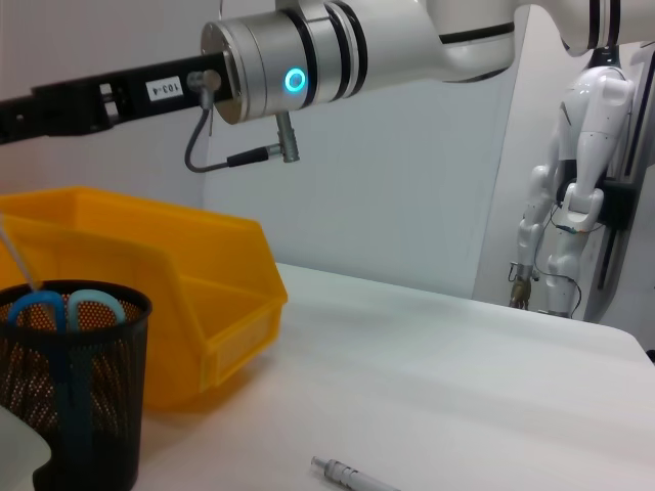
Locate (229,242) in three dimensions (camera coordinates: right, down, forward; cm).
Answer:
(-7.7, -0.4, 53.2)

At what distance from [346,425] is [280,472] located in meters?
0.08

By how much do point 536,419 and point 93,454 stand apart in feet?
1.13

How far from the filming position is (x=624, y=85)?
5.866 ft

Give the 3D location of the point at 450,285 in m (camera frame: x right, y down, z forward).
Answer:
(0.176, 0.052, 0.842)

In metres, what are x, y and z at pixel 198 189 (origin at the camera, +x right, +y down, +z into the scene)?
(-0.174, -0.083, 0.889)

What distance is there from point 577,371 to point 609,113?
1.39 m

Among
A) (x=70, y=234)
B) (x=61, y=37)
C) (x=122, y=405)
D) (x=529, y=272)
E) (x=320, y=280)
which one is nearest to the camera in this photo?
(x=122, y=405)

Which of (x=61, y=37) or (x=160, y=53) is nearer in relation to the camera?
(x=61, y=37)

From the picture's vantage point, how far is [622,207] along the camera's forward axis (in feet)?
6.31

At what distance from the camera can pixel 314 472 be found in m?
0.40

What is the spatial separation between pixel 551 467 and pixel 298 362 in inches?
8.73

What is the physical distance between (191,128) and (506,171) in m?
1.85

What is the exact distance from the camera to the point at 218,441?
417 mm

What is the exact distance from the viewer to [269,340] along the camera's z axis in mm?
514

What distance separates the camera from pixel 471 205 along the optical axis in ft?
2.68

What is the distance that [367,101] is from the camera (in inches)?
32.52

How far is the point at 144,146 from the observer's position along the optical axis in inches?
28.82

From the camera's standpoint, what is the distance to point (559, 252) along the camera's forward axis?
184.2 centimetres

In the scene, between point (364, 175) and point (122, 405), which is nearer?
point (122, 405)

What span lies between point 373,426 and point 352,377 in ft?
0.26

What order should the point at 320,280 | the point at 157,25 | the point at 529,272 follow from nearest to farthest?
1. the point at 157,25
2. the point at 320,280
3. the point at 529,272
